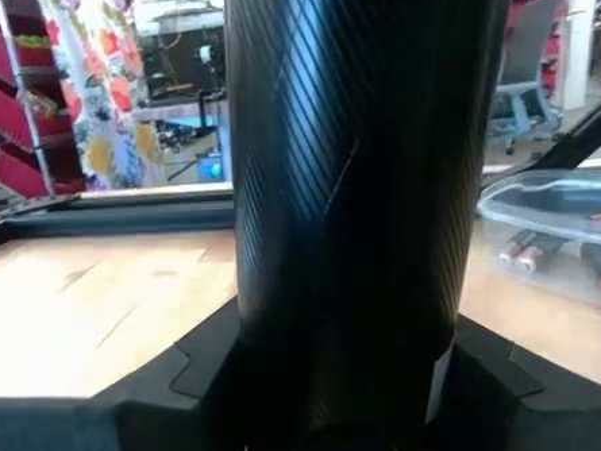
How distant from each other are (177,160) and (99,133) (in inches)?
28.44

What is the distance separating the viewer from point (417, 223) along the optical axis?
63 mm

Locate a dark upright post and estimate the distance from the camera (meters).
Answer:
(361, 187), 0.060 meters

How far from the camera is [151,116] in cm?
204.8

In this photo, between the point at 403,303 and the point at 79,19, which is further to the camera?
the point at 79,19

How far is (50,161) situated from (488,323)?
2.92 meters

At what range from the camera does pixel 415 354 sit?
0.07 m

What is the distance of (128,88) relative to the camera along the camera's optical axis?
3.08 meters

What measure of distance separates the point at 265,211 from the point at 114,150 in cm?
302.5

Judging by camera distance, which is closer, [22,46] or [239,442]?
[239,442]

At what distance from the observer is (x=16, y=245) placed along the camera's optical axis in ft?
1.43

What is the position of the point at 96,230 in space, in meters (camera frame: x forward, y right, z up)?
(0.440, -0.208, -0.005)

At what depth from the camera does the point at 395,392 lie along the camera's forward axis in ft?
0.23

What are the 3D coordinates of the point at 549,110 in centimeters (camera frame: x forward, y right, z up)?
(250.4, 140.7, 65.5)

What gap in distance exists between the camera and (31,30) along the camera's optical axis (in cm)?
245.1

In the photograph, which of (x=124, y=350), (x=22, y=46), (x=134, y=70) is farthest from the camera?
(x=134, y=70)

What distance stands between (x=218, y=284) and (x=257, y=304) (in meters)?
0.25

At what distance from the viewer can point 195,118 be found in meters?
1.99
